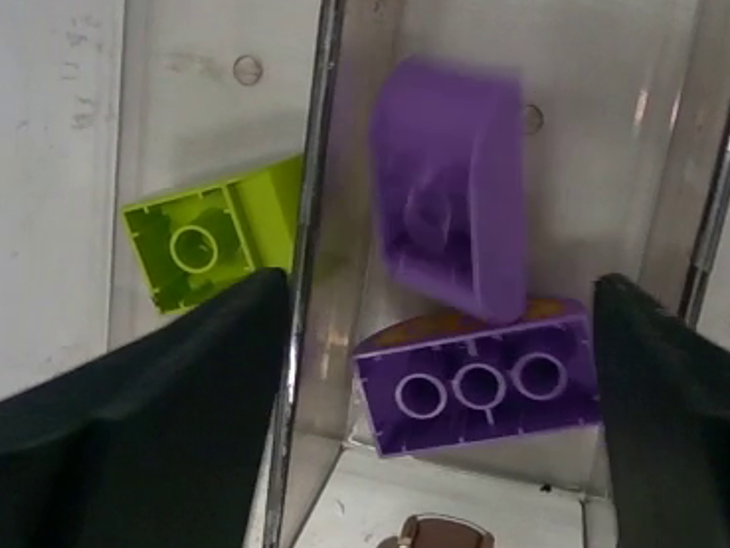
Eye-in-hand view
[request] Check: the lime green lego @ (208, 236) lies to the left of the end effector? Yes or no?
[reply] yes
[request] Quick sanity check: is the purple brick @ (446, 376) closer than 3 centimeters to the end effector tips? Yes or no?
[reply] no
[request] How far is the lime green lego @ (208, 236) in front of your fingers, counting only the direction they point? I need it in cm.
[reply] 3.7 centimeters
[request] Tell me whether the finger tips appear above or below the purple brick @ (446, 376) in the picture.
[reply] above
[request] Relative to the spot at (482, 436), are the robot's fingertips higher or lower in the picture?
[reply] higher
